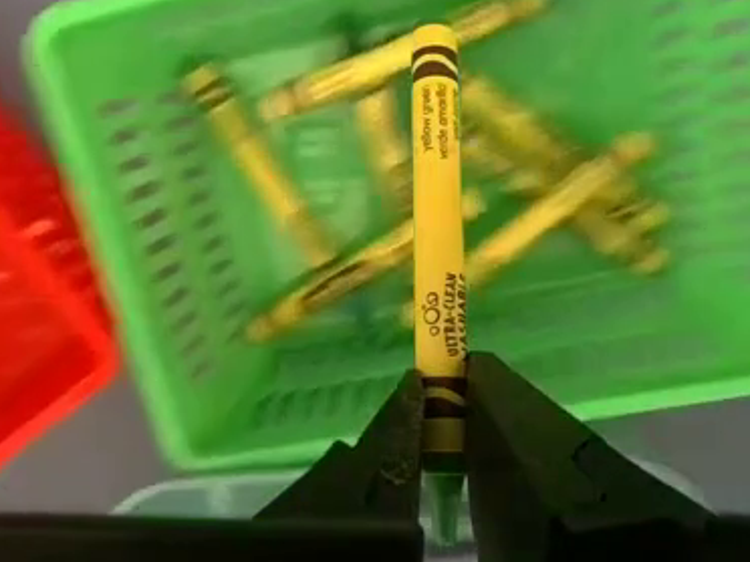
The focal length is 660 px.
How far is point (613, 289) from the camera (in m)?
0.190
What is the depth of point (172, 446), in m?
0.161
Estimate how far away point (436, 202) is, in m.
0.109
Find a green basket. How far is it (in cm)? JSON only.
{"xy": [668, 49], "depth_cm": 16.2}
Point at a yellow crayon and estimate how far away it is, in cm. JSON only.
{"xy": [208, 85], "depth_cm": 18.1}
